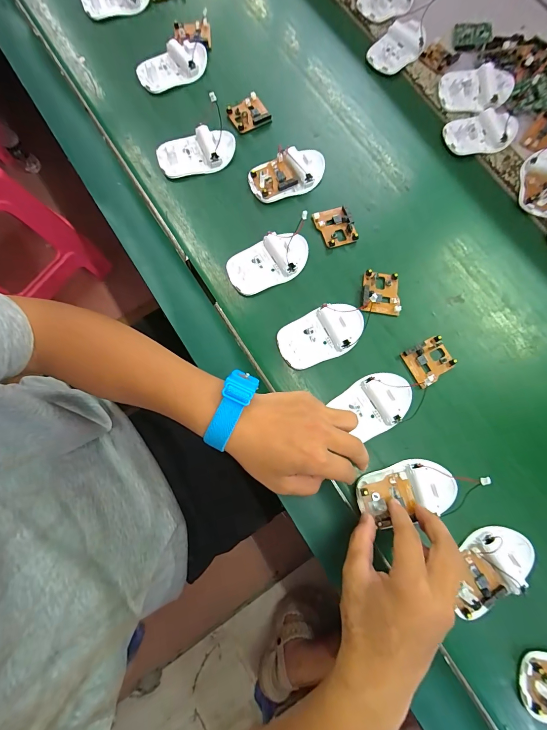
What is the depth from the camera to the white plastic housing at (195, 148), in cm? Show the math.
Opposite edges: (162, 171), (234, 135)
Real span parallel to the image plane ≈ 10.1 cm
Span in pixels = √((234 - 162)² + (171 - 135)²) = 80 px
Focal length ≈ 320 px
Distance from the camera = focal length · real span / span in pixels = 320 · 10.1 / 80 = 40.4 cm
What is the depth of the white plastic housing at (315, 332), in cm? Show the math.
Opposite edges: (282, 356), (362, 314)
Real span parallel to the image plane ≈ 10.1 cm
Span in pixels = √((362 - 282)² + (356 - 314)²) = 90 px
Distance from the camera = focal length · real span / span in pixels = 320 · 10.1 / 90 = 35.9 cm
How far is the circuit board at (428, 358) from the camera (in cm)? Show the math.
Opposite edges: (415, 383), (456, 359)
Real span parallel to the image plane ≈ 5.3 cm
Span in pixels = √((456 - 415)² + (383 - 359)²) = 48 px
Distance from the camera = focal length · real span / span in pixels = 320 · 5.3 / 48 = 35.3 cm
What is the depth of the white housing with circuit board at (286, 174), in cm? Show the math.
Opposite edges: (249, 185), (325, 160)
Real span parallel to the image plane ≈ 10.0 cm
Span in pixels = √((325 - 249)² + (185 - 160)²) = 80 px
Distance from the camera = focal length · real span / span in pixels = 320 · 10.0 / 80 = 40.0 cm
